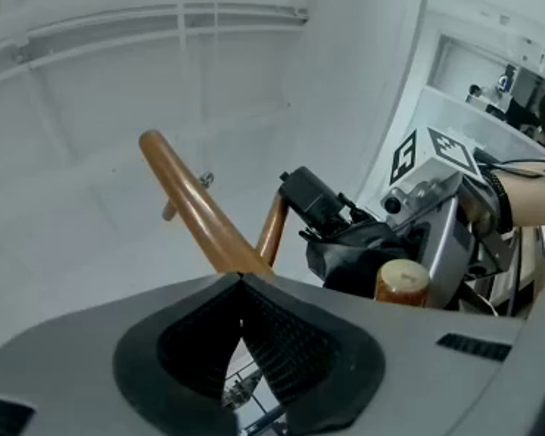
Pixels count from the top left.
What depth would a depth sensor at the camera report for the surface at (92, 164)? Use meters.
1.70 metres
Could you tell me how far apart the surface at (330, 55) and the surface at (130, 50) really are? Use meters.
2.03 metres
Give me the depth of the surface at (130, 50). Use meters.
1.24 metres
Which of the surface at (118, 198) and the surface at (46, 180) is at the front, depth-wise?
The surface at (46, 180)
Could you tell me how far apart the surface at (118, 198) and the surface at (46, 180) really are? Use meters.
0.81 metres
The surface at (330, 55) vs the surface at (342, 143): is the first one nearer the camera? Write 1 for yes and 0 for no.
1
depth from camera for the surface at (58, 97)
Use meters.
1.11 metres
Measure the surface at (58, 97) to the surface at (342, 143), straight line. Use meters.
2.92 metres
